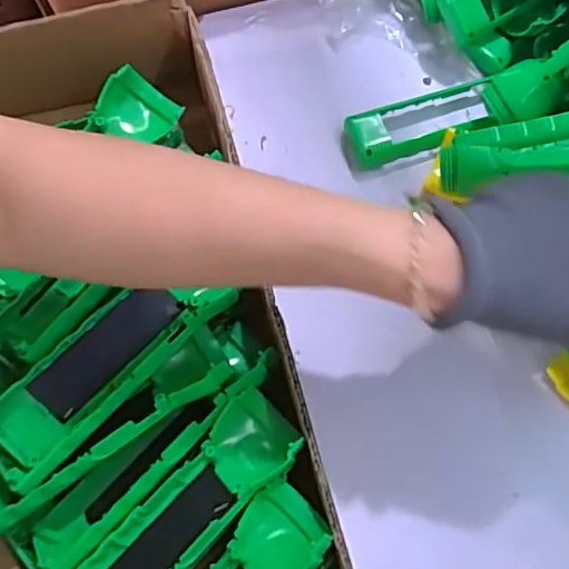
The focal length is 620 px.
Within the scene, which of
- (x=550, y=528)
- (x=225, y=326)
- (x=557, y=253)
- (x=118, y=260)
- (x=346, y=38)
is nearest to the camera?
(x=557, y=253)

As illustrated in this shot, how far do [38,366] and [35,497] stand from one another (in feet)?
0.219

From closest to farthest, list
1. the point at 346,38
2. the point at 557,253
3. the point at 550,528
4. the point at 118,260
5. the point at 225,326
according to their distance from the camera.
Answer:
the point at 557,253, the point at 118,260, the point at 550,528, the point at 225,326, the point at 346,38

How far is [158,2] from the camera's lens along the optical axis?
400 millimetres

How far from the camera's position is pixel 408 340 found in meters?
0.403

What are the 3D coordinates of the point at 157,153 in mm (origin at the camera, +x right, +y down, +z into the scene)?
(-58, -62, 290)

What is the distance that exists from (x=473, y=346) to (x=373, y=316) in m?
0.067

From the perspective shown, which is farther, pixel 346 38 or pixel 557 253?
pixel 346 38

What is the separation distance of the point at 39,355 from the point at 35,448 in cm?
5.0

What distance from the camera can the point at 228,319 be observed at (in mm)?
423

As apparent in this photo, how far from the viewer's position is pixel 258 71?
1.556 feet

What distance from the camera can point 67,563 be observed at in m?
0.365

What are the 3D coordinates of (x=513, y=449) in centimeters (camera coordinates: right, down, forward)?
(13.9, 9.7, 37.9)

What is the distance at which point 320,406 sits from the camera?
1.308 ft

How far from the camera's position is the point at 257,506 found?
36.5 cm

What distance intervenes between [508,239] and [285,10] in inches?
12.32

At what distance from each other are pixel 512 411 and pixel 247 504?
16.6cm

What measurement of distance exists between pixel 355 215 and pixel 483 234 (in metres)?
0.057

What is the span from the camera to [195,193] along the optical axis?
280 millimetres

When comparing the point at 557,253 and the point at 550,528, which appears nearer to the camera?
the point at 557,253

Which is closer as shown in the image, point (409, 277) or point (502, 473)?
point (409, 277)

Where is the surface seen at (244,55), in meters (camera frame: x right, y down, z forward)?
(-0.031, -0.182, 0.473)

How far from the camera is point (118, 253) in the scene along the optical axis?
296mm
